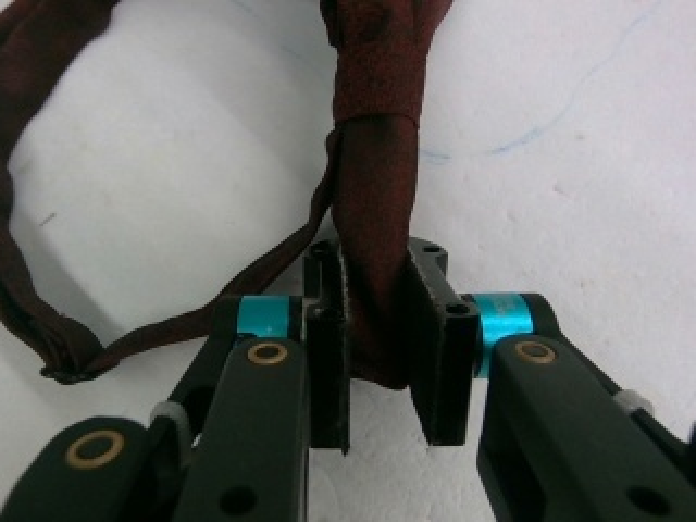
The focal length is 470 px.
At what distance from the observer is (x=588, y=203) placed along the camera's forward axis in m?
0.13

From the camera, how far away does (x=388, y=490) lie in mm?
113

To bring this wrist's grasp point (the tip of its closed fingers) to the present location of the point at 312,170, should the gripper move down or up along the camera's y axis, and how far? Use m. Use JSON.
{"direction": "up", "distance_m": 0.030}

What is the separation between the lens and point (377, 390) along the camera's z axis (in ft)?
0.38

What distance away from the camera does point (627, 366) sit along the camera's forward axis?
122 mm

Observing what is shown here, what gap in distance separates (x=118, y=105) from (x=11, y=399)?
0.08 metres

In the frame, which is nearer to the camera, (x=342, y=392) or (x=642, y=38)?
(x=342, y=392)

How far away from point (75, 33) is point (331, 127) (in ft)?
0.24

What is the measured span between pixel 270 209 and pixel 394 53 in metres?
0.05

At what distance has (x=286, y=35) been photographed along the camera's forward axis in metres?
0.13

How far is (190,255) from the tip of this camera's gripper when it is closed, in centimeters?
4.3

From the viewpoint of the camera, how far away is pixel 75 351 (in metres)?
0.10

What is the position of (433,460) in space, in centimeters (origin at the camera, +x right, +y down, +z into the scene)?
(2.1, 4.8, 11.5)

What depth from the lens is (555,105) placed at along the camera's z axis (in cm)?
13.1

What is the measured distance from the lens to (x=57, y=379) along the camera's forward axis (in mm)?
107

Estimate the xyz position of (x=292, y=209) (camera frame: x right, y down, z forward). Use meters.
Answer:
(-0.014, -0.013, 0.121)

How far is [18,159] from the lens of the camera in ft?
0.38

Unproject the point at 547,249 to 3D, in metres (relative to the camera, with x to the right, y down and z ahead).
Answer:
(0.051, -0.003, 0.125)

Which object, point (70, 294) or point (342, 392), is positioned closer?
point (342, 392)

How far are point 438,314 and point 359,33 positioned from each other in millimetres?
49

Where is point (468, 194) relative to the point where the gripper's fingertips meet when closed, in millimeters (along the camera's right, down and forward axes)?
(29, -24, 12)

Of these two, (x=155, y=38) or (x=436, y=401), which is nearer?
(x=436, y=401)

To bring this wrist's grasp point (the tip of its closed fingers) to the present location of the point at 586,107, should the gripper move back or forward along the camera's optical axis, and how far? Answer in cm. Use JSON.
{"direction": "forward", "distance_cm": 1.9}

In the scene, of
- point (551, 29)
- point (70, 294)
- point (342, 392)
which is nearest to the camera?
point (342, 392)

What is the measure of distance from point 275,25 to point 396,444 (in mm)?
114

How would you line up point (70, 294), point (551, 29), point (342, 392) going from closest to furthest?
point (342, 392)
point (70, 294)
point (551, 29)

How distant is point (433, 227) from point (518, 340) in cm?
5.6
